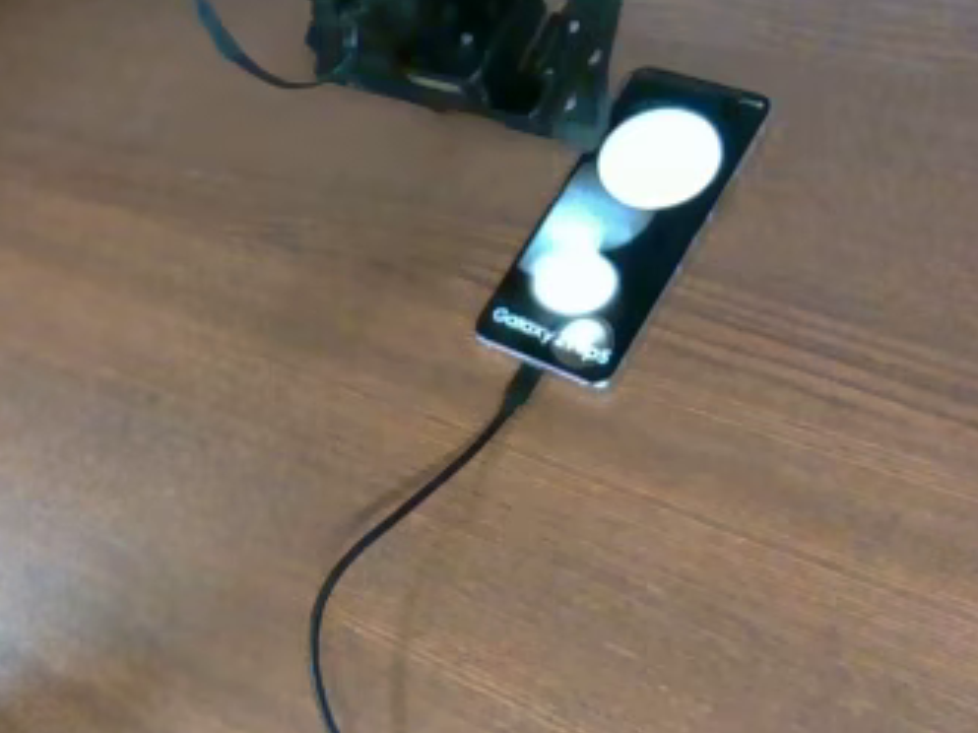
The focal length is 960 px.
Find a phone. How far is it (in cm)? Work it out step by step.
Pixel: (583, 285)
Edge pixels: (564, 184), (684, 255)
Apparent size = sqrt((684 - 564)^2 + (255 - 184)^2) = 139 px
Physical size ≈ 6.9 cm
Distance = focal length * physical size / apparent size = 960 * 6.9 / 139 = 47.7 cm
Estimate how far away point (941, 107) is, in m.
0.428
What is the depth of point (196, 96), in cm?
57.0
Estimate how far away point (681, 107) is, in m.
0.463
